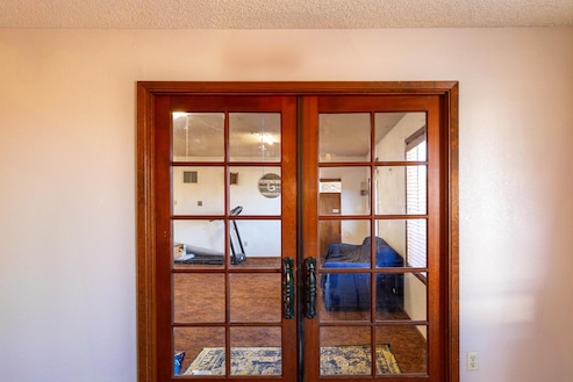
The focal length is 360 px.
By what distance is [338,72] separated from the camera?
2197 mm

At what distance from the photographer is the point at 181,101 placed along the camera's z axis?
229 centimetres

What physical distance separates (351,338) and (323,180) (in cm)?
101

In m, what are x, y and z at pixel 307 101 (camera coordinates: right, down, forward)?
(0.13, -0.55, 2.24)

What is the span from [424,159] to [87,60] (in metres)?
2.14

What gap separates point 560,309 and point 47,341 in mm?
3125

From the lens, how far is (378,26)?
2.16 m

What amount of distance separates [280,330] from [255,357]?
0.78 ft

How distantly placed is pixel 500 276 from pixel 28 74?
3116 millimetres

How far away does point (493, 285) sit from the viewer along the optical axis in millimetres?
2138

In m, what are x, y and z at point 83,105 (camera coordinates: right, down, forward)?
(-1.23, -0.52, 2.27)

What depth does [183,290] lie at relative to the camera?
7.52ft

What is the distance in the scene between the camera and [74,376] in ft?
7.31

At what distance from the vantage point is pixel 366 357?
223cm

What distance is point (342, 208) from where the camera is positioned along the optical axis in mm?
2232

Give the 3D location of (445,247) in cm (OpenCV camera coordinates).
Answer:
(98, 35, 218)

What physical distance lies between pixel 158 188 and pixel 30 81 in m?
0.99

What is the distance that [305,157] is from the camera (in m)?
2.24
